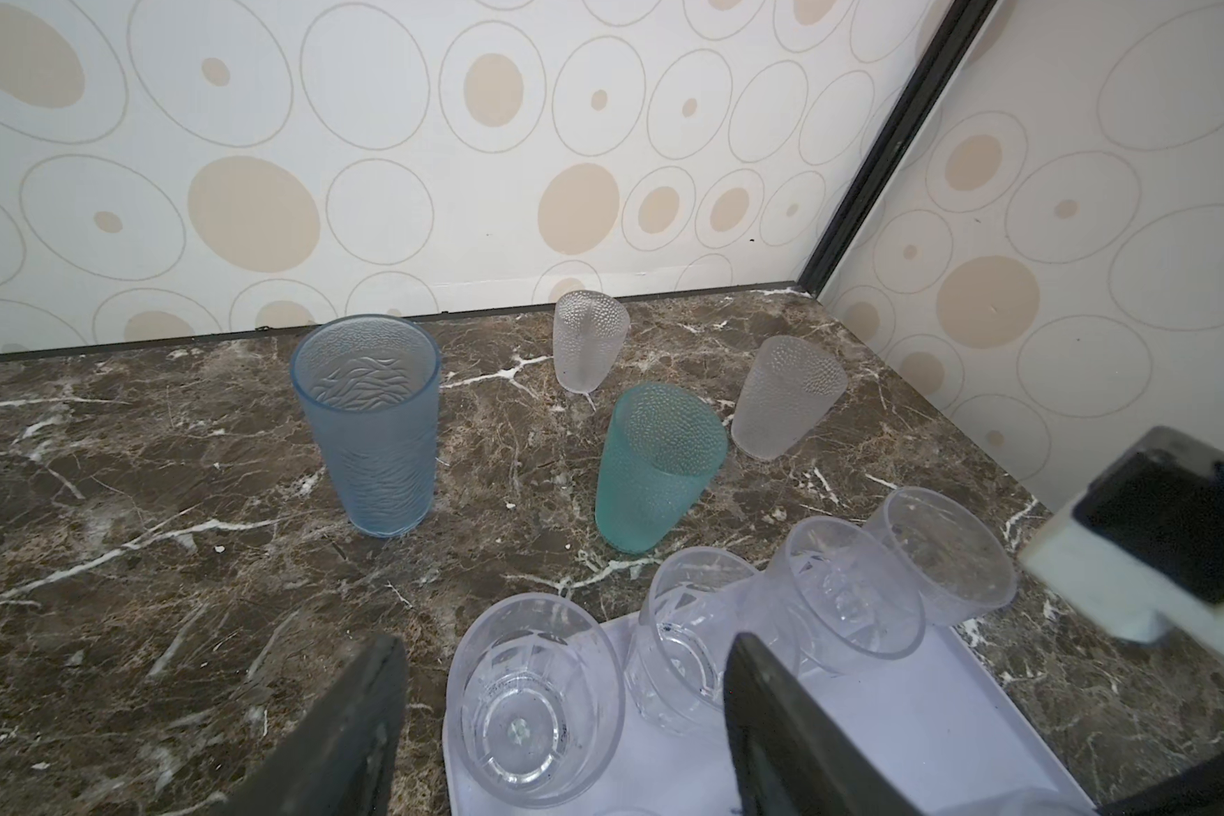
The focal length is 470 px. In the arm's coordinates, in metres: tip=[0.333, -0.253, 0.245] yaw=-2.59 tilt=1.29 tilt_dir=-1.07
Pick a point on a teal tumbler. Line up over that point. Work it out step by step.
Teal tumbler: at (676, 427)
Going straight down, the gripper lands at: (494, 806)
Gap right in the picture ≈ 0.113 m
Gap up in the picture ≈ 0.205 m
Picture right, in the arm's axes = (cos(yaw), sin(yaw)) = (cos(-2.59), sin(-2.59)) = (-0.852, -0.524)
Picture up, in the arm's axes = (-sin(yaw), cos(yaw)) = (0.524, -0.852)
Move = gap right · picture right + gap up · picture up = 0.113 · (-0.852, -0.524) + 0.205 · (0.524, -0.852) = (0.011, -0.234) m
New position = tip + move = (0.333, -0.253) + (0.011, -0.234) = (0.344, -0.487) m
Length of the move = √(0.011² + (-0.234)²) = 0.234 m
Lined up to begin with (within 0.02 m)? 0.234 ≥ 0.02, so no
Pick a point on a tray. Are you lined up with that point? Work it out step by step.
Tray: at (927, 715)
Going straight down, the gripper lands at: (494, 806)
Gap right in the picture ≈ 0.302 m
Gap up in the picture ≈ 0.062 m
Picture right, in the arm's axes = (cos(yaw), sin(yaw)) = (cos(-2.59), sin(-2.59)) = (-0.852, -0.524)
Picture up, in the arm's axes = (-sin(yaw), cos(yaw)) = (0.524, -0.852)
Move = gap right · picture right + gap up · picture up = 0.302 · (-0.852, -0.524) + 0.062 · (0.524, -0.852) = (-0.225, -0.211) m
New position = tip + move = (0.333, -0.253) + (-0.225, -0.211) = (0.108, -0.464) m
Length of the move = √((-0.225)² + (-0.211)²) = 0.308 m
Lined up (within 0.02 m)? 0.308 ≥ 0.02, so no
